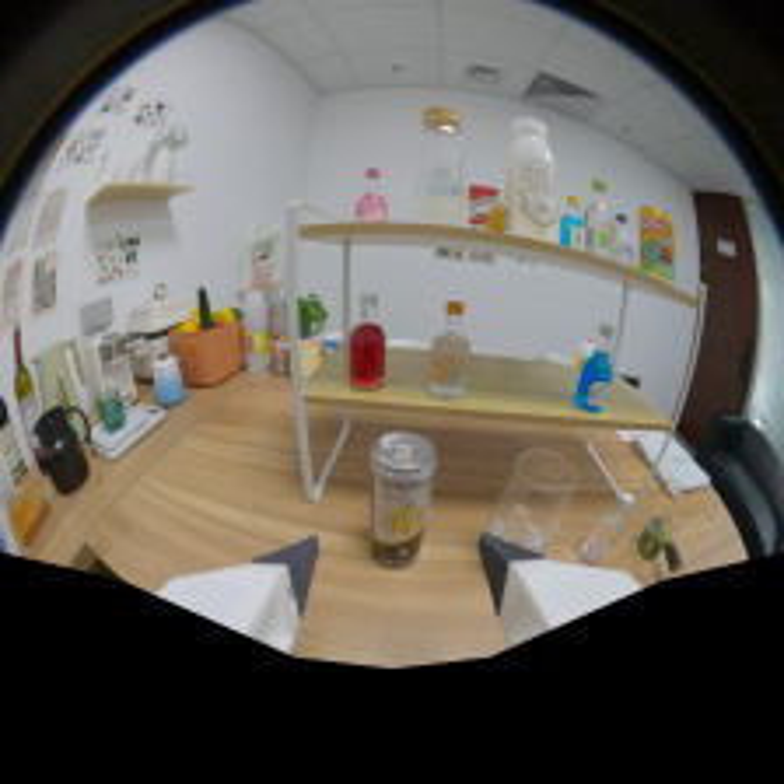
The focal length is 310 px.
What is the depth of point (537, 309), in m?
1.936
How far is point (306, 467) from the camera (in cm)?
34.6
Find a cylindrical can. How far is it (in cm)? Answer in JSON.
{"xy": [400, 498], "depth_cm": 23.9}
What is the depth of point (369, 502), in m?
0.387
